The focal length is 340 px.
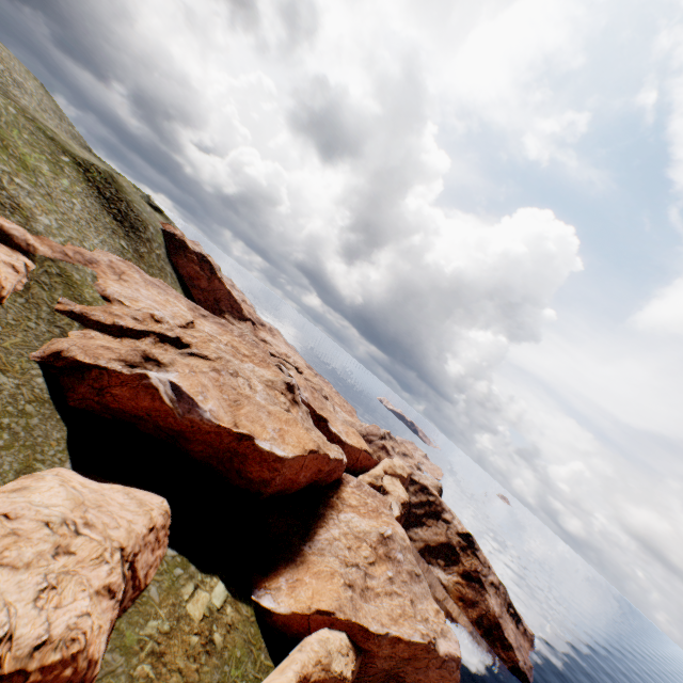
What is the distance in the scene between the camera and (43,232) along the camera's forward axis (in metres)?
35.7

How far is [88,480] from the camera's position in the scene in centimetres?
2280

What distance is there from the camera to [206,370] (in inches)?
1469

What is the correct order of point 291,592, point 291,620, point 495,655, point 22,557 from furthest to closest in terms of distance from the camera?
point 495,655, point 291,592, point 291,620, point 22,557

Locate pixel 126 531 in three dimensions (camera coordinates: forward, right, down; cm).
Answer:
(2062, -1299, 1150)

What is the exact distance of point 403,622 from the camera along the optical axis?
1332 inches

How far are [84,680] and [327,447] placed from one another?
37.1 meters

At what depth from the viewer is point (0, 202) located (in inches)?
1293

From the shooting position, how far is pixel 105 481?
23.9 m

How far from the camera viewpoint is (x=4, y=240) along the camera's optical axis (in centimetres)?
2962

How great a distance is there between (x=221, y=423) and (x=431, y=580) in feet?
179

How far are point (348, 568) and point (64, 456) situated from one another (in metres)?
30.0

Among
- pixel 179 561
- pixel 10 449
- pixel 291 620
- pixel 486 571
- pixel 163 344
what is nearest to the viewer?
pixel 10 449

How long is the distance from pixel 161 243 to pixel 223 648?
204 ft

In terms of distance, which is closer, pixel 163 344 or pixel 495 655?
pixel 163 344

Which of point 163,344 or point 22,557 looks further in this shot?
point 163,344

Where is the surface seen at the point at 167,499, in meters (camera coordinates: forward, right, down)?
(27.31, -13.95, 12.67)

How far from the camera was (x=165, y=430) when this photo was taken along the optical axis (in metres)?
31.4

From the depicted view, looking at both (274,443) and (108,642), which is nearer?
(108,642)

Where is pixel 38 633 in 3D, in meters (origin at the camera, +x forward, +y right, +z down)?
(13.65, -12.09, 11.67)

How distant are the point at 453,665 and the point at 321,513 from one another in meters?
20.2

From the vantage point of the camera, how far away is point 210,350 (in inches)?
1656

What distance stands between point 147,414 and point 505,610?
72430 mm
